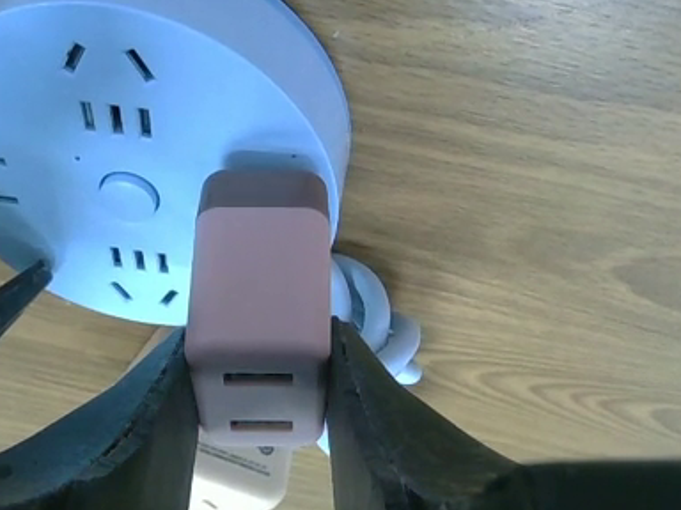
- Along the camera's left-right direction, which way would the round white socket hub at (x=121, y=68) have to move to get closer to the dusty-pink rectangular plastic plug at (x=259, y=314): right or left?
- right
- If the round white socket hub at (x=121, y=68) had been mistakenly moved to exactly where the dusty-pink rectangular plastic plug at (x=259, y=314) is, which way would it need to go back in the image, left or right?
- left
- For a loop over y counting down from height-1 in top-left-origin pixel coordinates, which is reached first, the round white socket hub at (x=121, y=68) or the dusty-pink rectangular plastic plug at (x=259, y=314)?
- the dusty-pink rectangular plastic plug
